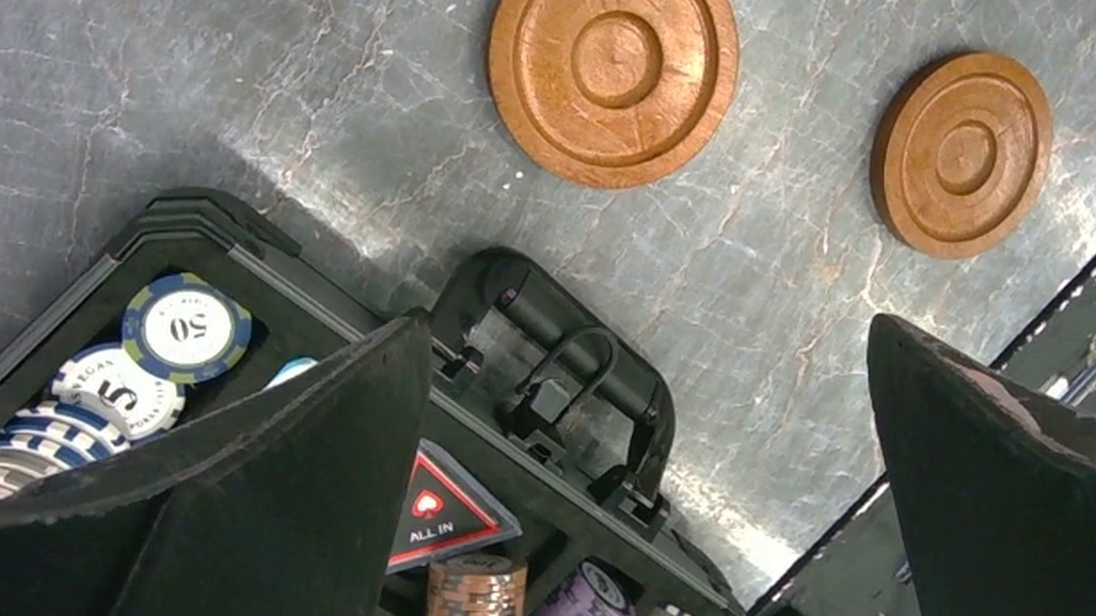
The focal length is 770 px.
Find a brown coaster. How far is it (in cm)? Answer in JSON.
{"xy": [612, 34], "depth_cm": 32.3}
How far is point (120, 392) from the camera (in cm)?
26.5
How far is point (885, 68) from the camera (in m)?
0.382
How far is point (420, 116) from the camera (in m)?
0.312
